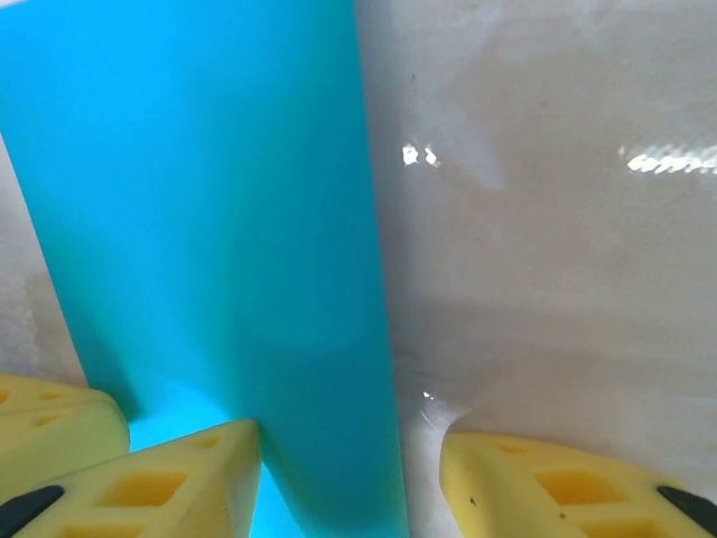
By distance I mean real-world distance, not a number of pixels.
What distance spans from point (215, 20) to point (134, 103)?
2.2cm

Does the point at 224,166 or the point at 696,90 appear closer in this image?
the point at 696,90

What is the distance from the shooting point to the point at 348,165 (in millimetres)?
68

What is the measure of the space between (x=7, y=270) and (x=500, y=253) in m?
0.112

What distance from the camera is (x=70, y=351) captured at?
10.8cm

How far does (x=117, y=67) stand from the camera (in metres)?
0.075

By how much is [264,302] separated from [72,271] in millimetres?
49

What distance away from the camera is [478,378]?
7.7 centimetres

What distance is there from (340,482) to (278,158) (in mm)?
65

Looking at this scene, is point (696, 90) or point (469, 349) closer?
point (696, 90)

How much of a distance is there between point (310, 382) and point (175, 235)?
38 millimetres

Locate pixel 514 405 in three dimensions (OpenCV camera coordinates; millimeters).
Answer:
(27, 23, 76)

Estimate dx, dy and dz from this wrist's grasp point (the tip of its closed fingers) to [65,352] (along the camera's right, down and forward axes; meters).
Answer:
(-0.074, -0.016, 0.015)

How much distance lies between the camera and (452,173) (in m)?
0.066

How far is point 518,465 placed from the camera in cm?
6.9

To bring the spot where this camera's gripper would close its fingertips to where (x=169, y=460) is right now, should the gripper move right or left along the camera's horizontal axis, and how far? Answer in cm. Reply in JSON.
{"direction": "left", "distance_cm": 3.2}

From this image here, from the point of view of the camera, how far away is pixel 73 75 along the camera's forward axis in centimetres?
7.8

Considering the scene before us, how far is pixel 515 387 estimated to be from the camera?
7.5cm

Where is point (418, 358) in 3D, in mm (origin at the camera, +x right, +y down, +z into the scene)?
(11, 15, 79)

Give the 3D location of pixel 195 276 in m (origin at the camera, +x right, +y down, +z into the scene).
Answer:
(-0.031, 0.000, 0.084)

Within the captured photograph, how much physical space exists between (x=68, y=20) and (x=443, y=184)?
70 millimetres

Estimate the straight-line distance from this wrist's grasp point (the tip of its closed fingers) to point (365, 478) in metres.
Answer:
0.008

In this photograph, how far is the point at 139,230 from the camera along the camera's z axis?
0.085m
